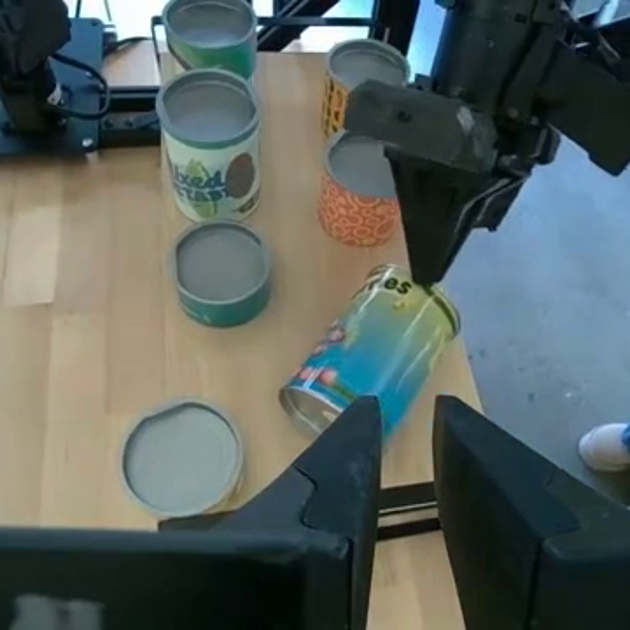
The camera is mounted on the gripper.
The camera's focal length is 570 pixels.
To bring the white-and-green can at [207, 105] toward the blue-and-yellow can at [377, 350], should the gripper drag it leftward in the image? Answer: no
Sorting the white-and-green can at [207, 105] and the blue-and-yellow can at [377, 350] by pixel x in ascending order, which comes first, the blue-and-yellow can at [377, 350] or the white-and-green can at [207, 105]? Answer: the white-and-green can
If the robot collected items in top-down order as shown in the photo, which of the blue-and-yellow can at [377, 350] or the red-orange can at [357, 203] would be collected later? Answer: the blue-and-yellow can
